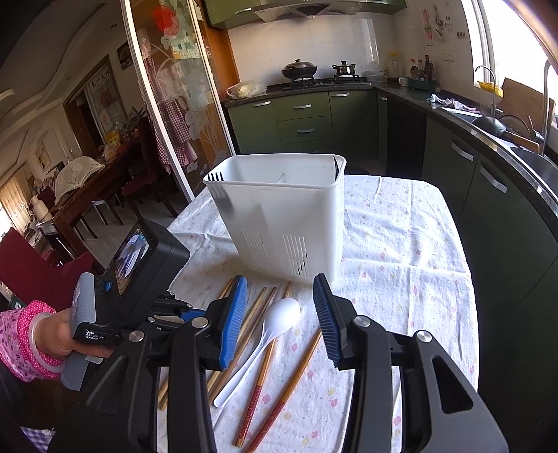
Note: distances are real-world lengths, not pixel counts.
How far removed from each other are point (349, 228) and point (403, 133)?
42.66 inches

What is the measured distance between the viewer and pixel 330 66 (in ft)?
5.34

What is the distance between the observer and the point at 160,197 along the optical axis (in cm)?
176.5

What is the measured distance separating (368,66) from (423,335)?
2.41m

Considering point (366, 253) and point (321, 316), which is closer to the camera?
point (321, 316)

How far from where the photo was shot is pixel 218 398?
0.596 ft

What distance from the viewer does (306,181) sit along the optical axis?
229 mm

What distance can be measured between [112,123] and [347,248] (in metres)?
3.75

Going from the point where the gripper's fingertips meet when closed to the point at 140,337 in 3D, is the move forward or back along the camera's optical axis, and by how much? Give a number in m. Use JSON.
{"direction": "back", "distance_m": 0.066}

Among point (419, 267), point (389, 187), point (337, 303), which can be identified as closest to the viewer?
point (337, 303)

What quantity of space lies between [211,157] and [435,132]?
4.684ft

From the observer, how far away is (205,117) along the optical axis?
1.38 metres

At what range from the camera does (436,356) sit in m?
0.05

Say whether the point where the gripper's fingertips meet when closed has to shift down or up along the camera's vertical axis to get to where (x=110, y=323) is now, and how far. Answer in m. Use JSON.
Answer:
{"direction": "down", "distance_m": 0.030}

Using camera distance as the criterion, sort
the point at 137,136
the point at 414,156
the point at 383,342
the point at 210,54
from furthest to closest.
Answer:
1. the point at 137,136
2. the point at 210,54
3. the point at 414,156
4. the point at 383,342

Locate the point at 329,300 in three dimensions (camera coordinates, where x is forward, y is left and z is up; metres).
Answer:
(0.094, -0.024, -0.032)

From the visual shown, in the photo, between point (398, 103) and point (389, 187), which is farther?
point (398, 103)

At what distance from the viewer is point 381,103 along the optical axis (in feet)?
4.17

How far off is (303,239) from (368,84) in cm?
178.2

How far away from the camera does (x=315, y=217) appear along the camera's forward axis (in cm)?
18.9

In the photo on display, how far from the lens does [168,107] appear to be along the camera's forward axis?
38.46 inches

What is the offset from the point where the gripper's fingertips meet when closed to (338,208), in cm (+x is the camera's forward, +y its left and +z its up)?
(6.5, -5.6, 5.7)

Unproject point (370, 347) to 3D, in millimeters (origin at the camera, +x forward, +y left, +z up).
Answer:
(62, -32, -41)

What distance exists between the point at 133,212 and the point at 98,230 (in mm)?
692

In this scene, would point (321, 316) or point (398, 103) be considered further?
point (398, 103)

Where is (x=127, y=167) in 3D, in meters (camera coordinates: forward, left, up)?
(1.667, 1.465, 0.615)

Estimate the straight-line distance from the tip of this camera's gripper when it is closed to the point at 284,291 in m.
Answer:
0.16
